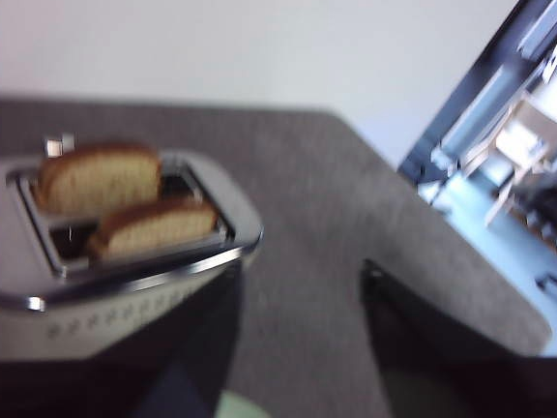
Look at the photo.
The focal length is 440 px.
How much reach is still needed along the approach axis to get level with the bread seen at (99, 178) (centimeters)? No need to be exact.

~24 centimeters.

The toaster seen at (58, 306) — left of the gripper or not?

Yes.

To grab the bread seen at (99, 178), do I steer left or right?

Left.

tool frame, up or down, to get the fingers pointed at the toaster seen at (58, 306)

Down.

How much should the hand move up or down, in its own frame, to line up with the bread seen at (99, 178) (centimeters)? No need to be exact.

Down: 6 centimeters.

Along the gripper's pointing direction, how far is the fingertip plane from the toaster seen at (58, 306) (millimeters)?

~140 millimeters.

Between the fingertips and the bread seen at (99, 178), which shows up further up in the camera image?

The bread seen at (99, 178).

